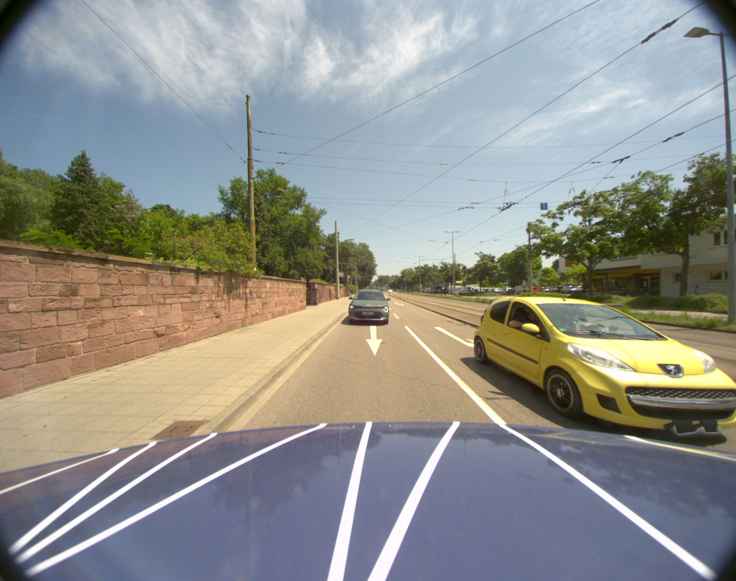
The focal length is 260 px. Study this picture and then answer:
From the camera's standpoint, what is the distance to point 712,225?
21713mm

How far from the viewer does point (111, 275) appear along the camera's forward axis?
4607 mm

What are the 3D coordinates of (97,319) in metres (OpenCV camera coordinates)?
(-4.60, 0.45, 4.37)

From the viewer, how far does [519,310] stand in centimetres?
435

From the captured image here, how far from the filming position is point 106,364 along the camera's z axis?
14.7 ft

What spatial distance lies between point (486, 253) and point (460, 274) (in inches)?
652

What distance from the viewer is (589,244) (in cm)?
2320

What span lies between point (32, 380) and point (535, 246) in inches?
1419

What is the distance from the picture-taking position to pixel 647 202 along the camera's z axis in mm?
18729

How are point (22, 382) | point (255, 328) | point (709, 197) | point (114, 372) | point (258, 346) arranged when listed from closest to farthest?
point (22, 382) → point (114, 372) → point (258, 346) → point (255, 328) → point (709, 197)

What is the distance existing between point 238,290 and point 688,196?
29.8 meters

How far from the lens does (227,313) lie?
827 cm

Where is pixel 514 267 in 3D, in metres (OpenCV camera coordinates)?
(28.31, -5.00, 50.50)

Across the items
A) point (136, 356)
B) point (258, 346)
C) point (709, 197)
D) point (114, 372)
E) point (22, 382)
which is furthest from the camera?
point (709, 197)

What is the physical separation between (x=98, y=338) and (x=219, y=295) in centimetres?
352

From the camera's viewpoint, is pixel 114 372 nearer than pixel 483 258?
Yes

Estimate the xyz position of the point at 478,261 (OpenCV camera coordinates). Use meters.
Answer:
(23.55, -6.98, 55.79)

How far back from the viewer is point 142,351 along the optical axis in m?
5.22

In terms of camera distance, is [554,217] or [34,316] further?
[554,217]

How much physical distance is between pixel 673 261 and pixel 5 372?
39850 mm

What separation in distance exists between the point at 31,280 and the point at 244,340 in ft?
14.9

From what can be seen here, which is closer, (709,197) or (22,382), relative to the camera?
(22,382)

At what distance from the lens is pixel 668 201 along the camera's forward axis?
66.3ft
